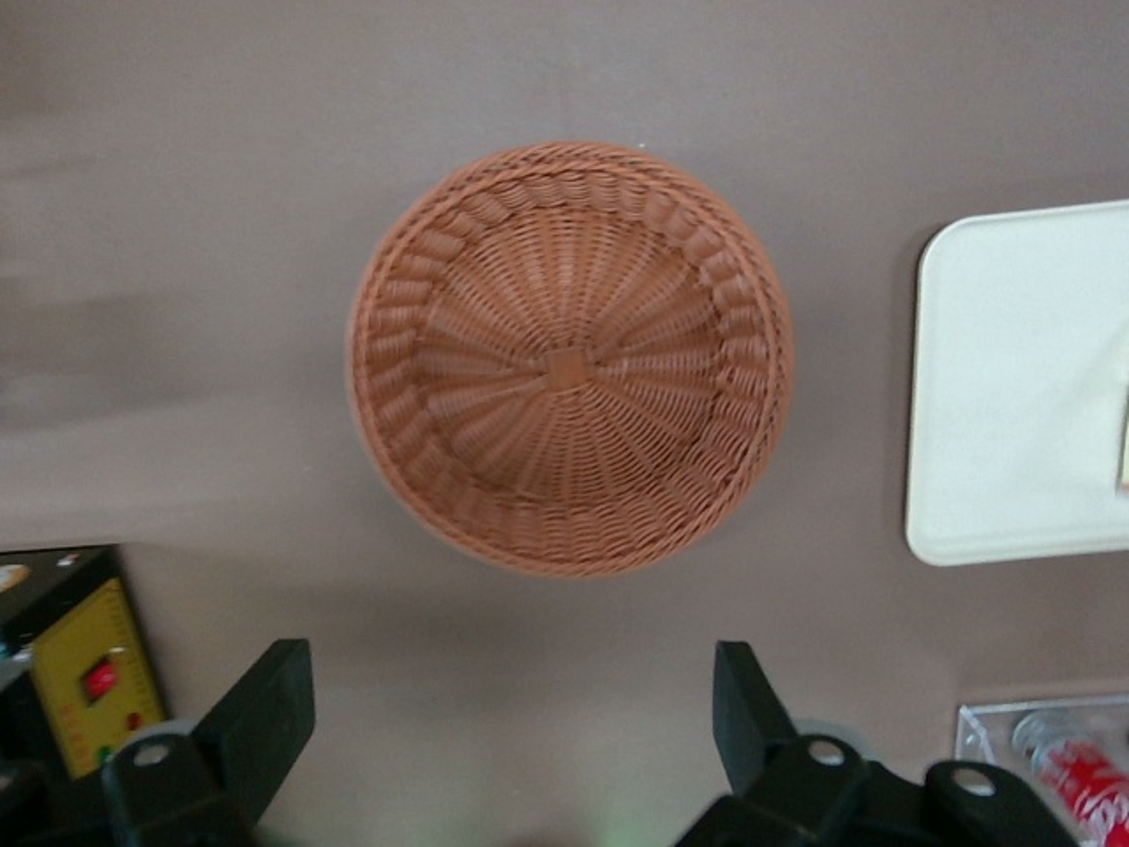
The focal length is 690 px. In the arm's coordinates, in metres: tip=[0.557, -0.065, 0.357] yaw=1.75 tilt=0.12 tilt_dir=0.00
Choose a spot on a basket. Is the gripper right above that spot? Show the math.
Basket: pixel (568, 362)
Where the gripper would land: (559, 370)
Error right in the image ≈ 0.006 m
Error up in the image ≈ 0.006 m
Image right, in the arm's axes = (cos(yaw), sin(yaw)) = (cos(1.75), sin(1.75)) = (-0.178, 0.984)
Image up, in the arm's axes = (-sin(yaw), cos(yaw)) = (-0.984, -0.178)
Move = error right * image right + error up * image up = 0.006 * (-0.178, 0.984) + 0.006 * (-0.984, -0.178) = (-0.007, 0.005) m
New position = tip + move = (0.557, -0.065) + (-0.007, 0.005) = (0.550, -0.060) m
Distance to move = sqrt((-0.007)^2 + 0.005^2) = 0.009 m
Lined up (within 0.02 m)? 0.009 < 0.02, so yes
